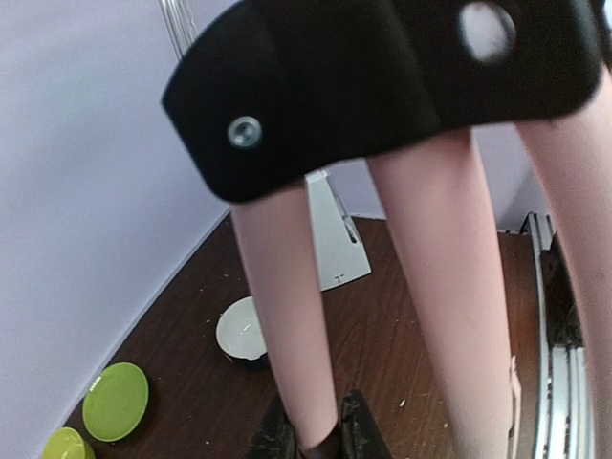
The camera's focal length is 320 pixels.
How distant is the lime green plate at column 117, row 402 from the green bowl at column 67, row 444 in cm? 12.5 centimetres
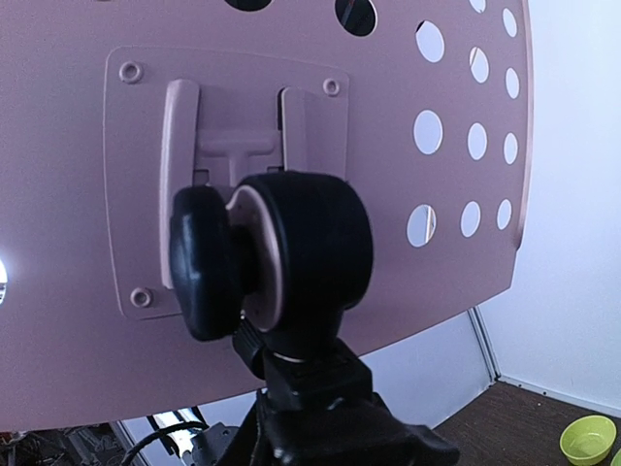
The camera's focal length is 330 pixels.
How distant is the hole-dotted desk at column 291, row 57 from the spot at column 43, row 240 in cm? 8.3 centimetres
